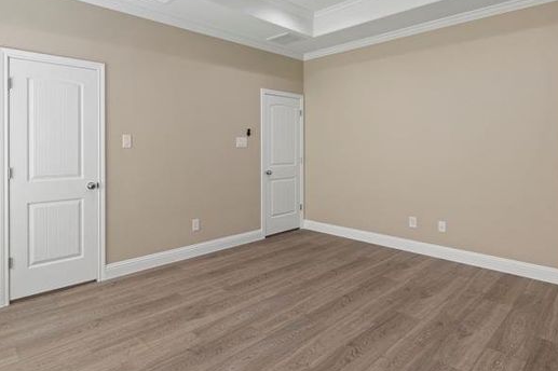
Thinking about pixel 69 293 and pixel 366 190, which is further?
pixel 366 190

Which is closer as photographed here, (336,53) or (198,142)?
(198,142)

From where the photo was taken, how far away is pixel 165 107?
12.6 feet

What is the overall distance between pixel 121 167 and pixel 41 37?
1403mm

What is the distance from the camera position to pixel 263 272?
3.89m

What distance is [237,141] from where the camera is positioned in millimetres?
4724

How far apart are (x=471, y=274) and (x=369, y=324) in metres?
1.74

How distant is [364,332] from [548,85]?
3024 mm

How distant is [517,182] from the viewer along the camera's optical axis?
4109mm

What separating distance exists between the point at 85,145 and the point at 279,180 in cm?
286

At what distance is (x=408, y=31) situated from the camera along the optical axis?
15.0ft

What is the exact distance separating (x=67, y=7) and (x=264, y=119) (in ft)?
9.23

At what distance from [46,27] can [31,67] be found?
40 centimetres

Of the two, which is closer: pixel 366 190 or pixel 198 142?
pixel 198 142

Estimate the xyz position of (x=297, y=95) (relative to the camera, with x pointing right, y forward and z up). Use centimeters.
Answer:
(23, 554, 141)

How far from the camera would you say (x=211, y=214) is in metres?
4.47

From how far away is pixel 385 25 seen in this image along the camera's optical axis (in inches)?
172

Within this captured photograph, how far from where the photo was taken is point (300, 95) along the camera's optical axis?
18.4 feet

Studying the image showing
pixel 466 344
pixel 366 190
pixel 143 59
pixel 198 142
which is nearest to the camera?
pixel 466 344

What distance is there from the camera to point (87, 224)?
3280 millimetres

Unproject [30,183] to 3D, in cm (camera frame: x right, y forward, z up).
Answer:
(-217, 287, 2)

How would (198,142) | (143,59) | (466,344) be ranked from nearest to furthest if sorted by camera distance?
1. (466,344)
2. (143,59)
3. (198,142)

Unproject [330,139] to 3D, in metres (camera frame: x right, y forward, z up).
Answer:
(0.70, 5.44, 0.71)
